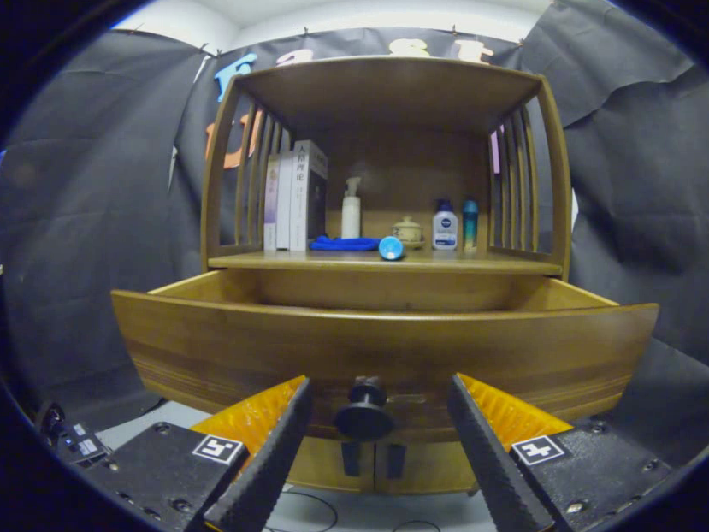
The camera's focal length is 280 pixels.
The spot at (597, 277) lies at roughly 65 centimeters from the camera.
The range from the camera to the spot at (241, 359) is 16 centimeters.
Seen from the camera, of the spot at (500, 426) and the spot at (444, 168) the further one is the spot at (444, 168).
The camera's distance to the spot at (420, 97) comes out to 46 centimeters.
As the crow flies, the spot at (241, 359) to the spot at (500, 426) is 16 centimeters.
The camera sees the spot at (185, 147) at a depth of 98 centimeters.
